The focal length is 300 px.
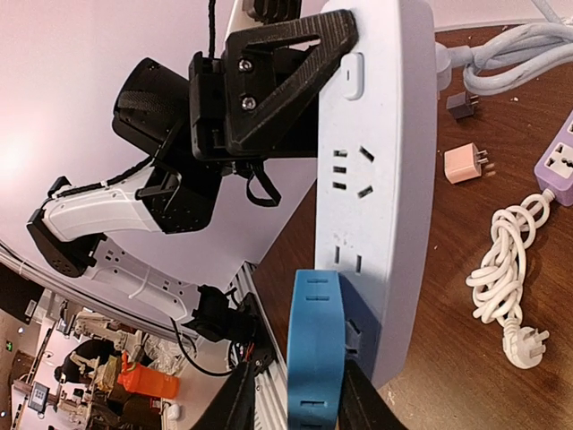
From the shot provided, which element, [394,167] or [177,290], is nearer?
[394,167]

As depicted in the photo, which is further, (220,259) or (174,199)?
(220,259)

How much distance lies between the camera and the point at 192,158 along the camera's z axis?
0.263m

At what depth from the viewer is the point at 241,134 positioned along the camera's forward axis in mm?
142

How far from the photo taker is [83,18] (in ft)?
1.453

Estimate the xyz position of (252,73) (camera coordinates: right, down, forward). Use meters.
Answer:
(-0.019, -0.069, 0.139)

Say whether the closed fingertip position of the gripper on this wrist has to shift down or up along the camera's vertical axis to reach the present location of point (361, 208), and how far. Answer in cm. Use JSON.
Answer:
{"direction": "up", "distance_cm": 5.6}

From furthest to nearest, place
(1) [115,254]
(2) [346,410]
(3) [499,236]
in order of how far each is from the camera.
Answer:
(1) [115,254] > (3) [499,236] > (2) [346,410]

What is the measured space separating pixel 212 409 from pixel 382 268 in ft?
0.238

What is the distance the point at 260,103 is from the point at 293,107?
23 millimetres

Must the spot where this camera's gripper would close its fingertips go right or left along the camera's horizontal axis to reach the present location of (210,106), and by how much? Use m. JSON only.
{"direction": "left", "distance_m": 0.044}

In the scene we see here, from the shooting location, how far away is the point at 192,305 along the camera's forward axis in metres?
0.480

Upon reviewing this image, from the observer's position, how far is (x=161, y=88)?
0.674 feet

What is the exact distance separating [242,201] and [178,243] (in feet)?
0.611

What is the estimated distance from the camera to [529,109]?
29.3cm

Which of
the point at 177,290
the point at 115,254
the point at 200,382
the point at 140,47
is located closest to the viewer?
the point at 115,254

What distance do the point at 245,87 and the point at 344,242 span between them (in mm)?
86

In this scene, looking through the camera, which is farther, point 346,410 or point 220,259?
point 220,259

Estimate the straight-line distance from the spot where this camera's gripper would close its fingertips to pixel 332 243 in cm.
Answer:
5.5

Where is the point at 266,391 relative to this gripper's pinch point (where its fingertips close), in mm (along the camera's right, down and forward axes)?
(-44, 251, 366)

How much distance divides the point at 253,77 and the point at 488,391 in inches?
12.51

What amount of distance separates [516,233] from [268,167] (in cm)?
51.8

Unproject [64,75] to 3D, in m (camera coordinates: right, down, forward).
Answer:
(-0.481, -0.292, 0.476)

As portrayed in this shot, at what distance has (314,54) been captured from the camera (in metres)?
0.109

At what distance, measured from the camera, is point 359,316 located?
0.377 ft

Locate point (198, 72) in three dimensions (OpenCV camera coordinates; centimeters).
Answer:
(-5.1, -7.8, 15.0)

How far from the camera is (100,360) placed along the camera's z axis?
2.721 metres
